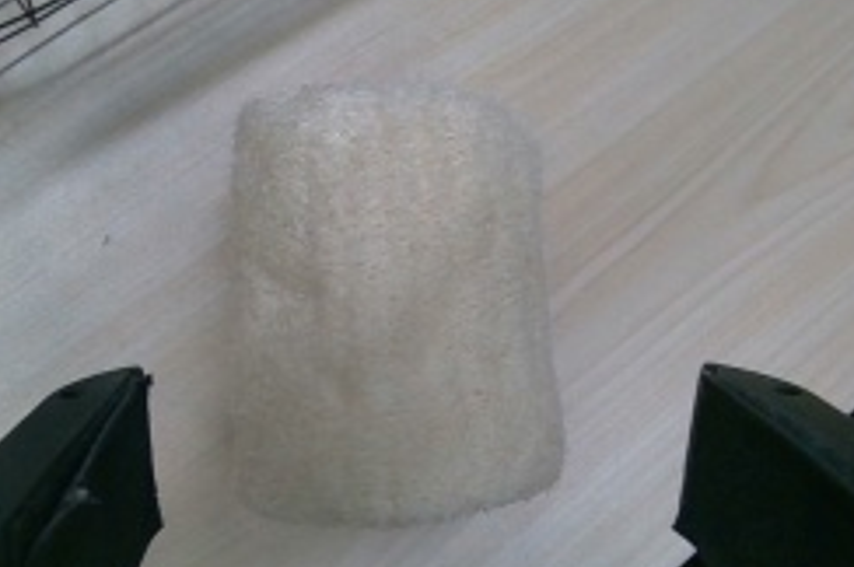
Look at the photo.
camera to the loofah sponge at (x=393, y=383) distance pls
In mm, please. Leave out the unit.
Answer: 126
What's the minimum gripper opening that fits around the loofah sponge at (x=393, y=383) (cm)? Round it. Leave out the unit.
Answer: 6
